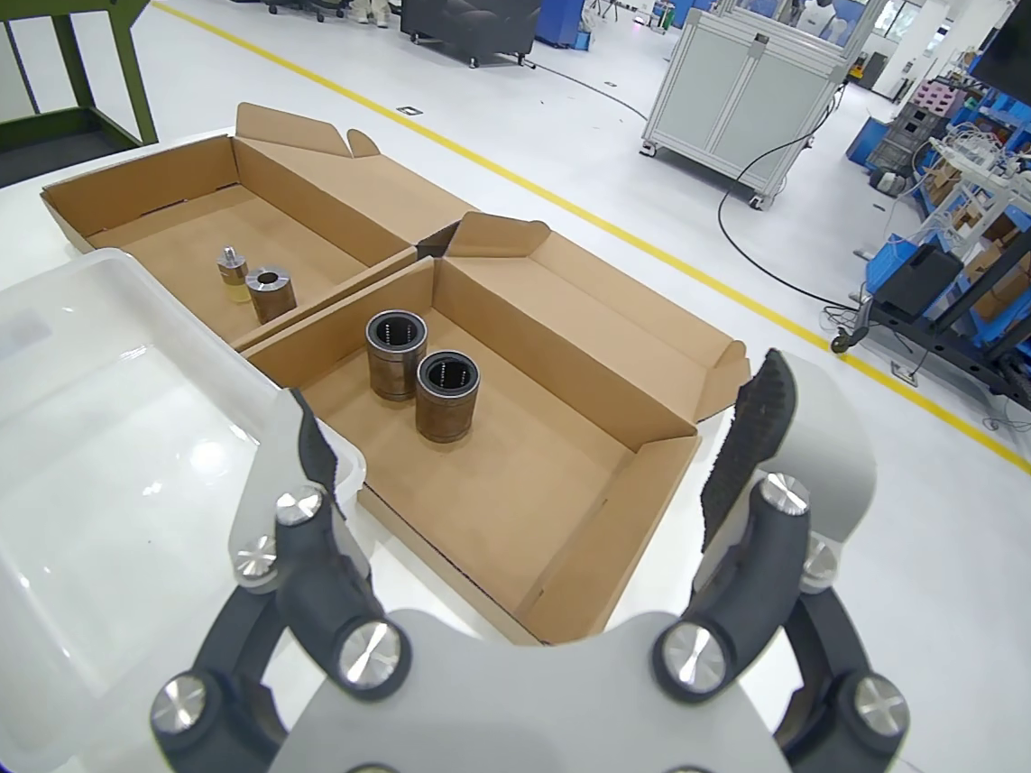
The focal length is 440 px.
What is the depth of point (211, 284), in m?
0.450
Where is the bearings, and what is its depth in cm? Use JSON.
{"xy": [395, 354], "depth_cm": 36.6}
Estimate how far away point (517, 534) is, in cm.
35.3
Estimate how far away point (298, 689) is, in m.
0.257
